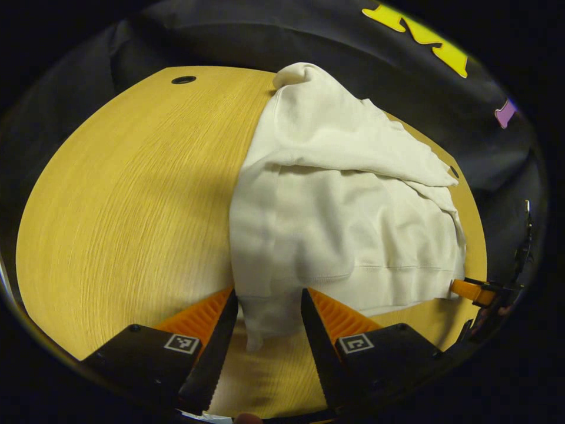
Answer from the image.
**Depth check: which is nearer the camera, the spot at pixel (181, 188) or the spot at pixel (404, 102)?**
the spot at pixel (181, 188)

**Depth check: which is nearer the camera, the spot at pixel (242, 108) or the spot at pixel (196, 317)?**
the spot at pixel (196, 317)

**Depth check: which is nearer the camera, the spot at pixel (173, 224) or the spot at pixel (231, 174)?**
the spot at pixel (173, 224)

